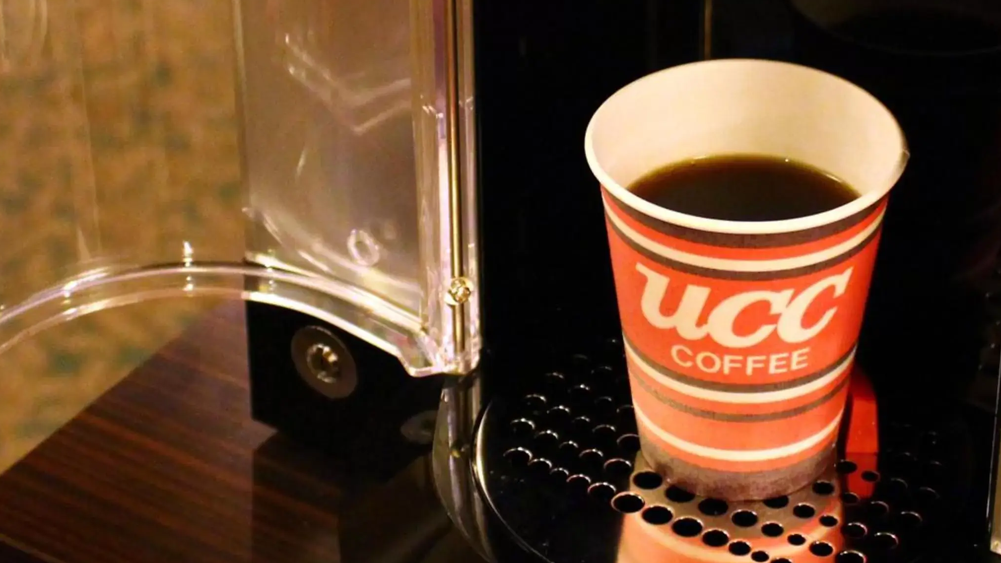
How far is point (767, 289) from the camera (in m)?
0.500
